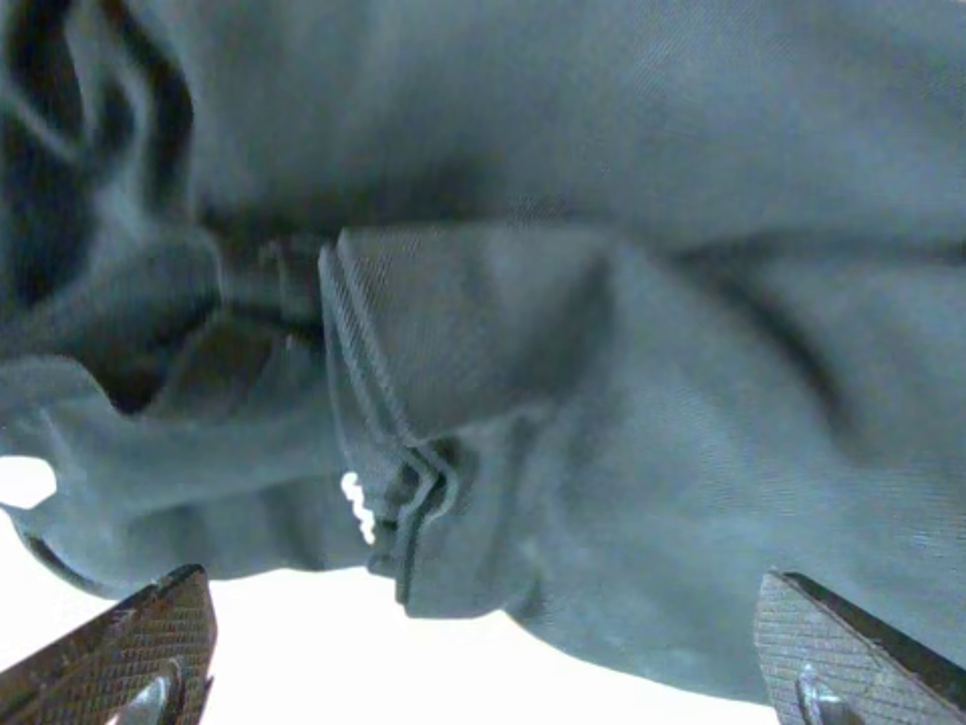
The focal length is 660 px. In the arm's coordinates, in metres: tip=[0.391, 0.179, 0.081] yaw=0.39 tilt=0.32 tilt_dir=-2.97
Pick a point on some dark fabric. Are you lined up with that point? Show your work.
Dark fabric: at (560, 190)
Where the gripper would land: (604, 377)
Offset right in the picture ≈ -0.014 m
Offset up in the picture ≈ 0.048 m
Picture right, in the arm's axes = (cos(yaw), sin(yaw)) = (cos(0.39), sin(0.39)) = (0.925, 0.380)
Picture up, in the arm's axes = (-sin(yaw), cos(yaw)) = (-0.380, 0.925)
Move = offset right * picture right + offset up * picture up = -0.014 * (0.925, 0.380) + 0.048 * (-0.380, 0.925) = (-0.031, 0.039) m
Target = tip + move = (0.391, 0.179) + (-0.031, 0.039) = (0.360, 0.218) m
Distance to move = sqrt((-0.031)^2 + 0.039^2) = 0.050 m
Lined up (within 0.02 m)? 0.050 >= 0.02, so no
